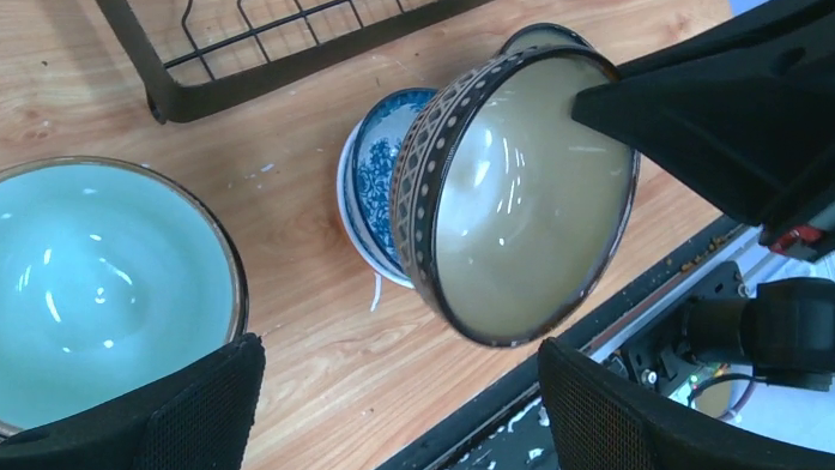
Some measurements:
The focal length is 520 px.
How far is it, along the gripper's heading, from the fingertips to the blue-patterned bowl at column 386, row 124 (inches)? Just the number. 7
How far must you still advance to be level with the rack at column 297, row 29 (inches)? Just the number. 10
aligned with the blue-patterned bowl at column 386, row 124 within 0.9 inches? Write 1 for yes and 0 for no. 0
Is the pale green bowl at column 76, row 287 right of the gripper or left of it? left
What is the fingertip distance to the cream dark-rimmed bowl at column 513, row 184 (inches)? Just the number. 4
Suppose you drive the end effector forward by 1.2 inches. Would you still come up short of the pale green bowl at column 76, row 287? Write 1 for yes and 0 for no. 1
